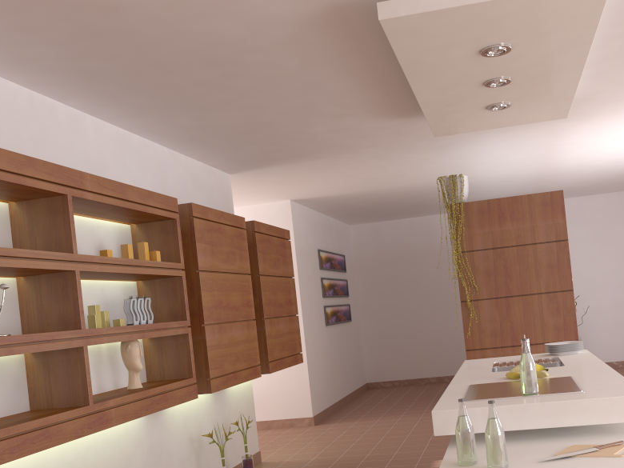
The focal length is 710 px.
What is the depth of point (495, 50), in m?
3.262
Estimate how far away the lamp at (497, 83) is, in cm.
379.0
